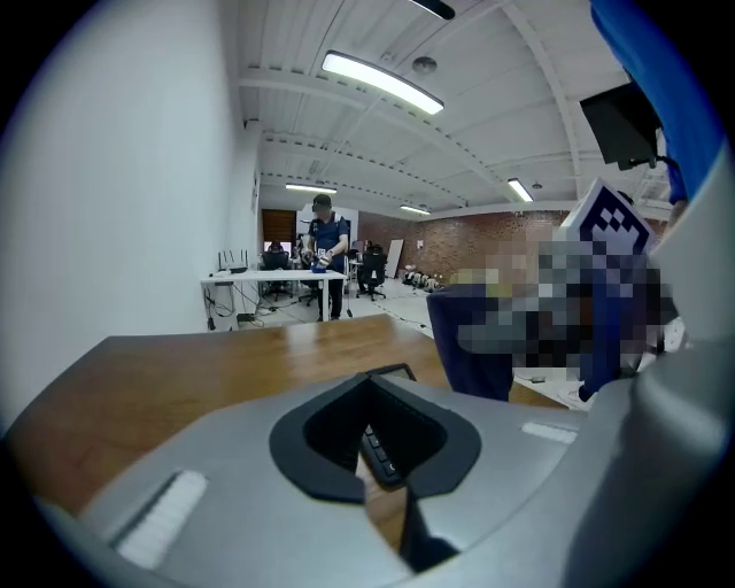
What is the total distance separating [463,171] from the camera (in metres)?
2.87

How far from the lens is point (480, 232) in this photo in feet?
13.76

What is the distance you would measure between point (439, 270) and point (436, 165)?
3.23 m

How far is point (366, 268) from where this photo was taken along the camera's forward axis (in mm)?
3344

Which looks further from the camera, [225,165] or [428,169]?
[428,169]

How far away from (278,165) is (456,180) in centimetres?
394.3

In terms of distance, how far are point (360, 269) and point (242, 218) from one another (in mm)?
2326

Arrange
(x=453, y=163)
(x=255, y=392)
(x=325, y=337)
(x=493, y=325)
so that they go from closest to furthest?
(x=493, y=325) → (x=255, y=392) → (x=325, y=337) → (x=453, y=163)

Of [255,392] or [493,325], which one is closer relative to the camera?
[493,325]

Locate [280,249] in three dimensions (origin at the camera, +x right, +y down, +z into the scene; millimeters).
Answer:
(-1591, -755, 2961)

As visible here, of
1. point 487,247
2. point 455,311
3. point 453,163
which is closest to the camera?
point 455,311

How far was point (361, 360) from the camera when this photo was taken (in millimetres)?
355

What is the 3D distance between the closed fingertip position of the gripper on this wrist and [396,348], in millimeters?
317

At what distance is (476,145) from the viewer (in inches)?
77.02

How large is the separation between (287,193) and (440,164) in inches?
149.26

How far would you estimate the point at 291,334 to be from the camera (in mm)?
446

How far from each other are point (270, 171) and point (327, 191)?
1.43 m

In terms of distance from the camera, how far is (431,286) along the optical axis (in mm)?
4852

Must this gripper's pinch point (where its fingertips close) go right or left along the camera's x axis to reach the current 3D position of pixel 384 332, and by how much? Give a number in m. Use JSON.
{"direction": "right", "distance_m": 0.043}

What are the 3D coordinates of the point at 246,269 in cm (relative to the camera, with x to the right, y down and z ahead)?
(-117.2, -20.6, 147.7)

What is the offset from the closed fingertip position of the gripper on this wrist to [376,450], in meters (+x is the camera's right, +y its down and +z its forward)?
(0.003, 0.138, 0.051)

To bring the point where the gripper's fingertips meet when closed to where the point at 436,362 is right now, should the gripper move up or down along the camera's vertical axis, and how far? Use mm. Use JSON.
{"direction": "down", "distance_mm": 104}

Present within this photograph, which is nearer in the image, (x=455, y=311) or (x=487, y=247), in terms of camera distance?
(x=455, y=311)

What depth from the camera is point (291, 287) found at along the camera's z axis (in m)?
3.79

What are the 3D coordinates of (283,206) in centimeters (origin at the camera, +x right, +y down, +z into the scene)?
(-249.7, -252.4, 456.5)

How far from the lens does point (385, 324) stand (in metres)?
0.55

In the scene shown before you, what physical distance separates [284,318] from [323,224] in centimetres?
142.6
